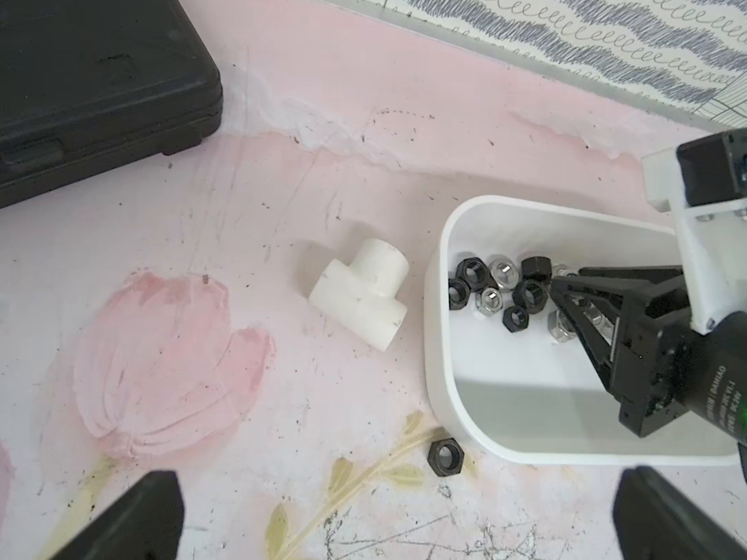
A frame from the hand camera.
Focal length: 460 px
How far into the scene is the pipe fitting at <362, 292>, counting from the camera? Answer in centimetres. 31.4
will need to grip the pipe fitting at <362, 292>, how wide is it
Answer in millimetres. 63
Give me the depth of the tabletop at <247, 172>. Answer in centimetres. 35.3
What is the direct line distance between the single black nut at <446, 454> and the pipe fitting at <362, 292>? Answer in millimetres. 116
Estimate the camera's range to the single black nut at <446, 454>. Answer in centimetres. 30.8
